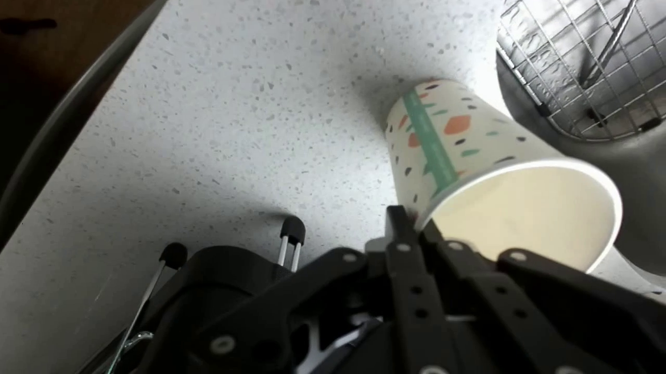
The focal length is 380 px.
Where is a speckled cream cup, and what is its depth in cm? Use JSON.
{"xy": [510, 195], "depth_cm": 19.4}
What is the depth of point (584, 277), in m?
0.11
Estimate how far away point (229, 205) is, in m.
0.29
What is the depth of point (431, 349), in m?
0.07
